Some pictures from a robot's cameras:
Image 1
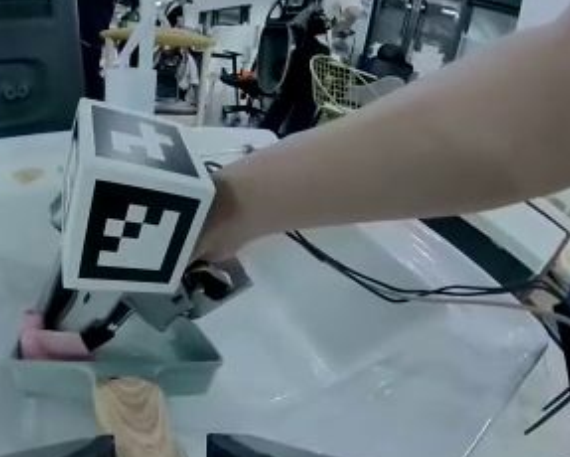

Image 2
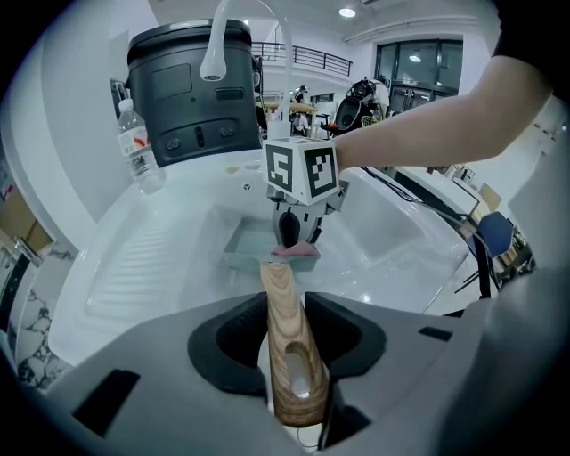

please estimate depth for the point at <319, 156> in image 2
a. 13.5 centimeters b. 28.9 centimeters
a
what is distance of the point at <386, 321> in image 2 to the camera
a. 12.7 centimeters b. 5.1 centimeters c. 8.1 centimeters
b
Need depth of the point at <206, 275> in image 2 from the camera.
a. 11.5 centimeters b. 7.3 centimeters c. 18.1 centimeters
c
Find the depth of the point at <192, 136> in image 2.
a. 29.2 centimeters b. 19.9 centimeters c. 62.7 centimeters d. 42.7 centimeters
d
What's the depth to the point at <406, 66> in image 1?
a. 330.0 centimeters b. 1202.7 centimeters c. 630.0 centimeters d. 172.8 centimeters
a
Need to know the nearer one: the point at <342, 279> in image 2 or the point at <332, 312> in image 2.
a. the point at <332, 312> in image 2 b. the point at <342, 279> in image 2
a
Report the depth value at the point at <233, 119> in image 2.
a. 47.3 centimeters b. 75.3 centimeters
a
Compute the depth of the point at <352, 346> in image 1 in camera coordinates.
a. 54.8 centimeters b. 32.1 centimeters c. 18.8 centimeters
b
